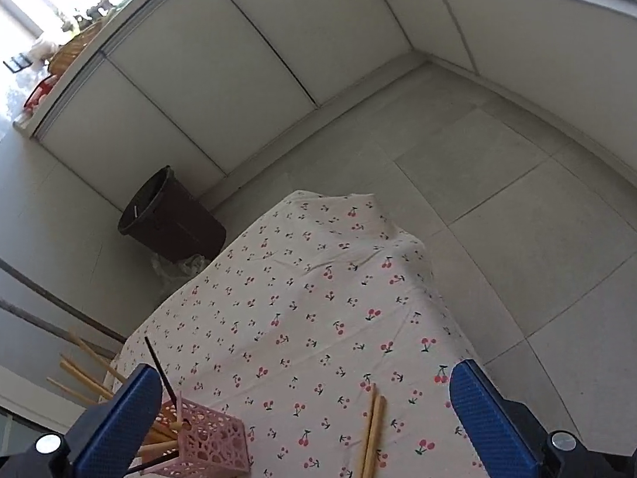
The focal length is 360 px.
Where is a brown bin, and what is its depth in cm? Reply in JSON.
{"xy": [161, 217], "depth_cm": 98.8}
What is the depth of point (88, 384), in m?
0.33
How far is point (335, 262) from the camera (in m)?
0.44
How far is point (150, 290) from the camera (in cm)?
115.1
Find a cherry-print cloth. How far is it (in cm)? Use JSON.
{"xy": [320, 309], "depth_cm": 41.9}
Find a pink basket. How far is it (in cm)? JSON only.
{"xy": [213, 447], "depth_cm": 33.1}
